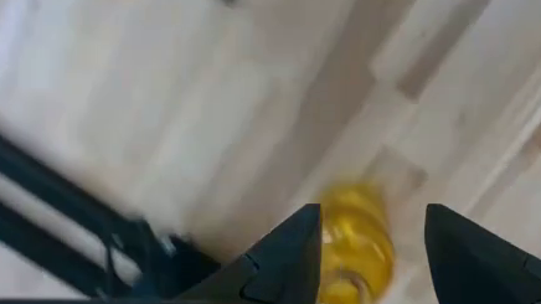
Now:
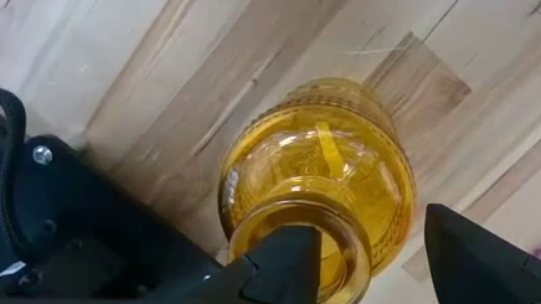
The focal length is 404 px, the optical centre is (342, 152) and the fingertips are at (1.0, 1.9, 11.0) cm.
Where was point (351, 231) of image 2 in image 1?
[359, 277]
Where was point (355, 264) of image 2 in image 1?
[362, 296]
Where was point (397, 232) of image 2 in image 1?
[386, 279]
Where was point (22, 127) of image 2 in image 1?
[149, 229]
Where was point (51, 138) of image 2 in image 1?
[170, 234]
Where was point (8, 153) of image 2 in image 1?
[147, 248]
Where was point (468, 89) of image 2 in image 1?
[426, 176]
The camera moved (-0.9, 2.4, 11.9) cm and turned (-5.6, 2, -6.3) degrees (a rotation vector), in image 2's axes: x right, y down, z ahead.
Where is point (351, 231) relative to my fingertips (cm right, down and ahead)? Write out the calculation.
Same point in image 1: (359, 277)
Lens distortion: small, but the shift is too small to rely on once the turn is undone
Estimated depth ~ 9.8 cm
Right of the camera = (x - centre x) * depth / focal length = (351 - 342) * 9.8 / 404 = 0.2 cm
Down from the camera = (y - centre y) * depth / focal length = (231 - 152) * 9.8 / 404 = 1.9 cm
From the fingertips = (right, down, depth) - fingertips = (0.2, 1.9, 9.8) - (1.0, 1.9, 11.0) = (-0.8, 0.0, -1.2) cm
Between the fingers? yes
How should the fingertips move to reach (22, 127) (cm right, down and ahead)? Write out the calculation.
Same point in image 1: (149, 229)
Lens distortion: small
Corrected for the turn = (149, 229) rotated by (5.6, -2, 6.3) degrees = (128, 167)
Shift in x = 128 - 22 = 106 px
Pixels from centre = 128 - 342 = -214 px
Depth = (focal length * move right - pixels from centre * move ahead) / shift = (404 * (-0.9) - (-214) * 11.9) / 106 = (-363.6 - (-2546.6)) / 106 = 2183 / 106 = 20.6 cm
Right of the camera ~ -16.6 cm
Down from the camera ~ -1.3 cm
From the fingertips = (right, down, depth) - fingertips = (-16.6, -1.3, 20.6) - (1.0, 1.9, 11.0) = (-17.6, -3.2, 9.6) cm
Between the fingers? no
